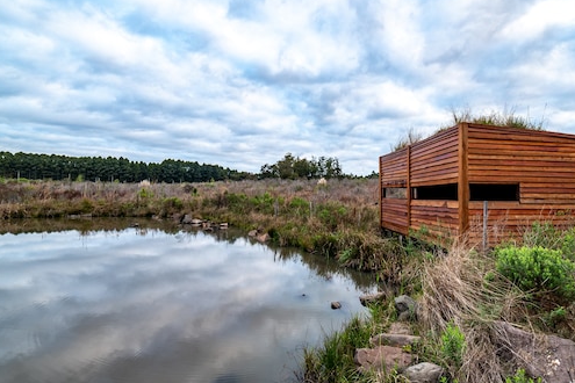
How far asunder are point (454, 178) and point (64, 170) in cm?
7300

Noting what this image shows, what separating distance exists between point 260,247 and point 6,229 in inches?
524

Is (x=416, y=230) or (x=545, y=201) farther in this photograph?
(x=416, y=230)

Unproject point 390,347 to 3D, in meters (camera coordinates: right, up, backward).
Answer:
(1.28, -1.93, -4.09)

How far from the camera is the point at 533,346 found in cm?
294

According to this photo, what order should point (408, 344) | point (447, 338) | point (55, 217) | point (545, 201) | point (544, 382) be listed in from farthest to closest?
point (55, 217)
point (545, 201)
point (408, 344)
point (447, 338)
point (544, 382)

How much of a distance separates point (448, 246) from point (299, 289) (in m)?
3.83

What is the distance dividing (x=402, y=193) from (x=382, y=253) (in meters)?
6.93

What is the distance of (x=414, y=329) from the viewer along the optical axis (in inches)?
184

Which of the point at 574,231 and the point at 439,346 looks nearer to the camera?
the point at 439,346

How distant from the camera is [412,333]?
4.58 meters

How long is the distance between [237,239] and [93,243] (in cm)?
585

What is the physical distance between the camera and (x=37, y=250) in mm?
13092

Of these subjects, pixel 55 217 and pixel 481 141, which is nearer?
pixel 481 141

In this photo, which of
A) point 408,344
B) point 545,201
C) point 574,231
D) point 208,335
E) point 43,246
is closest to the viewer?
point 408,344

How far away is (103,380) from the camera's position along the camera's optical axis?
464cm

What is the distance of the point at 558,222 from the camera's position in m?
7.14

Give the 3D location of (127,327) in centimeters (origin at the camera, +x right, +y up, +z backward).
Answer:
(-286, -247, -633)

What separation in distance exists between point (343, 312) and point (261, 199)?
594 inches

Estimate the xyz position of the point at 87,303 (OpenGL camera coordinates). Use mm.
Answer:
(-4227, -2402, -7571)

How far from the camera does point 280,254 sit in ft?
42.3

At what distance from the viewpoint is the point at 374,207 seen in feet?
52.0

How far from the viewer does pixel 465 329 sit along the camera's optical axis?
3.58m
